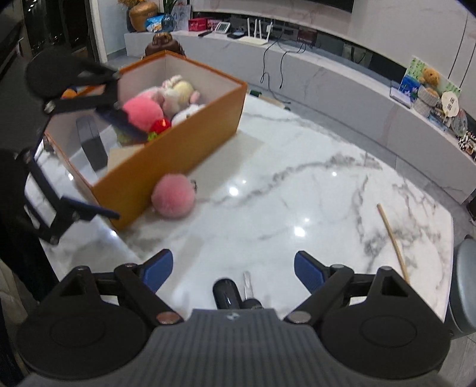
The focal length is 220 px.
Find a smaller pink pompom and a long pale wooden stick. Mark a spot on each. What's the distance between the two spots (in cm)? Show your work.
Smaller pink pompom: at (172, 198), depth ~ 28.7 cm
Long pale wooden stick: at (379, 206), depth ~ 33.8 cm
Difference in the image plane ~ 34.1 cm
Depth difference = 33.8 - 28.7 = 5.1 cm
Total distance = sqrt(difference in the image plane**2 + depth difference**2) = sqrt(34.1**2 + 5.1**2) = 34.5 cm
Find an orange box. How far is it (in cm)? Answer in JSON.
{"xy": [123, 190], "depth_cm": 24.3}
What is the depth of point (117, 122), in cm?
16.1
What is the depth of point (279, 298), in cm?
25.2
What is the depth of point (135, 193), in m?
0.269
